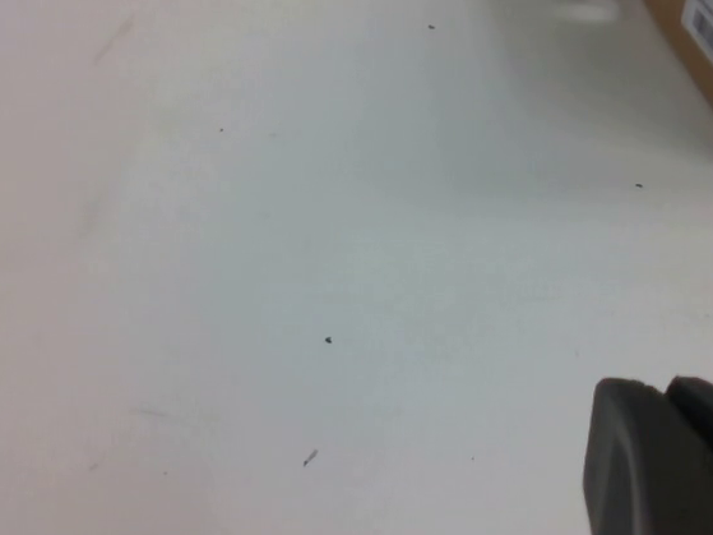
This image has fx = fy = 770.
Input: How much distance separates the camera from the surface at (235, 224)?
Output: From the lens, the surface at (235, 224) is about 34 centimetres away.
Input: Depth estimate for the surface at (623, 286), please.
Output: The depth of the surface at (623, 286) is 31 centimetres.
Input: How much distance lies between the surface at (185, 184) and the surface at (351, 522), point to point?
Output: The Euclidean distance from the surface at (185, 184) to the surface at (351, 522) measures 19 centimetres.
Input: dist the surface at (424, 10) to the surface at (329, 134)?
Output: Measured point to point, the surface at (424, 10) and the surface at (329, 134) are 15 centimetres apart.
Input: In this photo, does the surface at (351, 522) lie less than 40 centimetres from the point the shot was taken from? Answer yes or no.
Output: yes
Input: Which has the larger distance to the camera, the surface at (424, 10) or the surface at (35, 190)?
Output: In this photo, of the surface at (424, 10) and the surface at (35, 190), the more distant one is the surface at (424, 10).
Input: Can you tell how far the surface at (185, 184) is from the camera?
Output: The surface at (185, 184) is at a depth of 36 centimetres.
